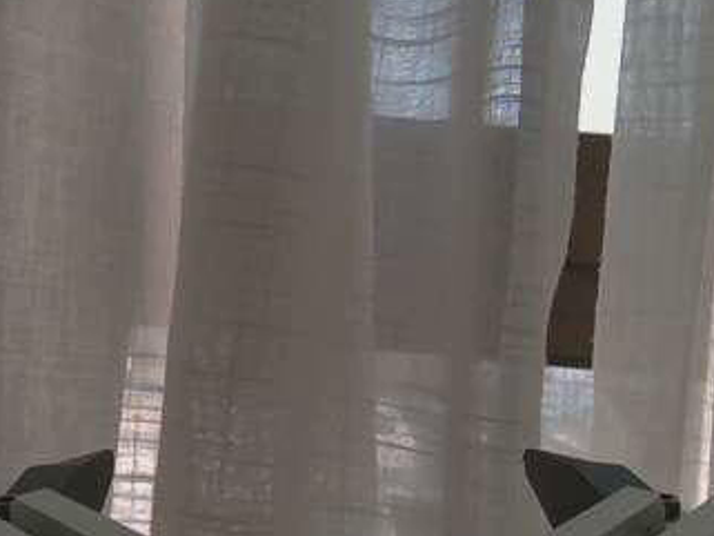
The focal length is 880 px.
Tell me the distance from the camera to the spot at (87, 270).
A: 51 centimetres B: 27 centimetres

A

From this vantage point, how far off is the spot at (659, 403)?
A: 48 centimetres B: 85 centimetres

A

So how far is the spot at (461, 205) from the spot at (187, 385)?
A: 8 centimetres B: 16 centimetres C: 34 centimetres D: 4 centimetres

B

how far between the spot at (695, 225) and the spot at (357, 356)
A: 13 centimetres B: 8 centimetres C: 19 centimetres

C

